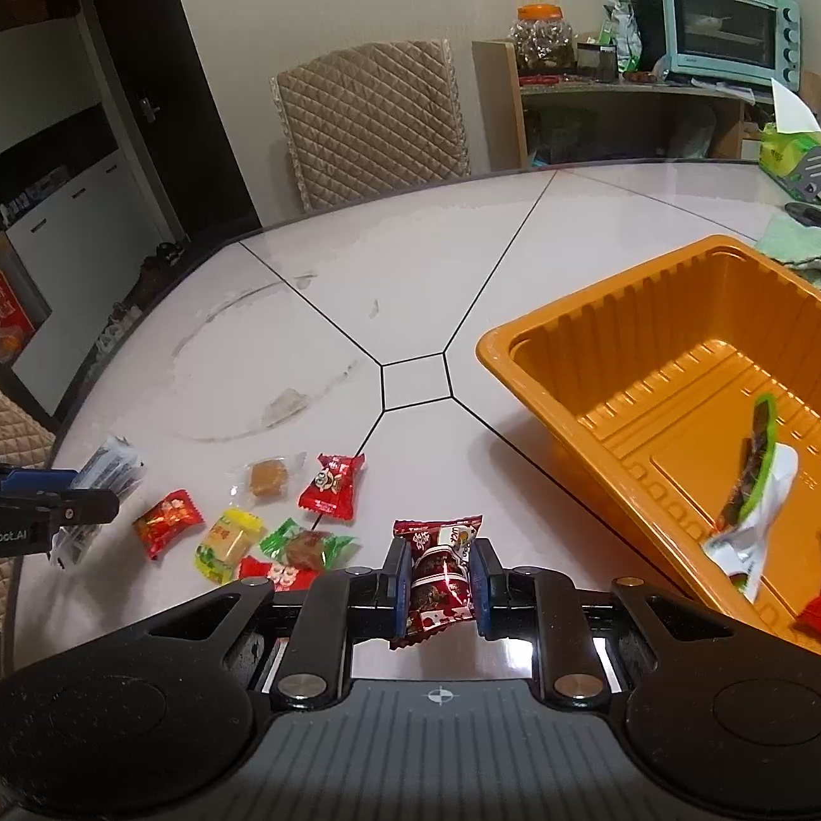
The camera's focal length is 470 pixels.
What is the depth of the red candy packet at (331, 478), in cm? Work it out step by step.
Real span ≈ 3.3 cm
Endpoints: (324, 514), (336, 455)
Span in the image = √((336 - 324)² + (514 - 455)²) = 60 px
Distance = focal length × real span / span in the image = 470 × 3.3 / 60 = 25.9 cm
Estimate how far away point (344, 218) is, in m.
0.532
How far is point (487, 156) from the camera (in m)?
1.237
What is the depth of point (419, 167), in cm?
103.2
